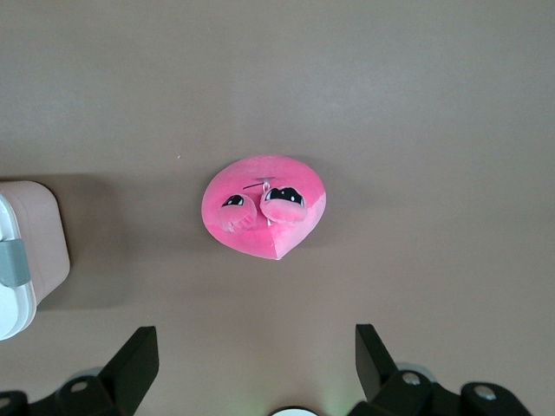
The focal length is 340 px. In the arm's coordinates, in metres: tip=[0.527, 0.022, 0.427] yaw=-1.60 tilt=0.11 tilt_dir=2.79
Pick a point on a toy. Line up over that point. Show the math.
Toy: at (264, 203)
Where the gripper would land: (275, 214)
Error right in the picture ≈ -0.013 m
Error up in the picture ≈ 0.012 m
Picture right, in the arm's axes = (cos(yaw), sin(yaw)) = (cos(-1.60), sin(-1.60)) = (-0.029, -1.000)
Picture up, in the arm's axes = (-sin(yaw), cos(yaw)) = (1.000, -0.029)
Move = error right × picture right + error up × picture up = -0.013 × (-0.029, -1.000) + 0.012 × (1.000, -0.029) = (0.012, 0.013) m
New position = tip + move = (0.527, 0.022) + (0.012, 0.013) = (0.539, 0.035) m
Length of the move = √(0.012² + 0.013²) = 0.018 m
Lined up before moving (within 0.02 m)? 0.018 < 0.02, so yes
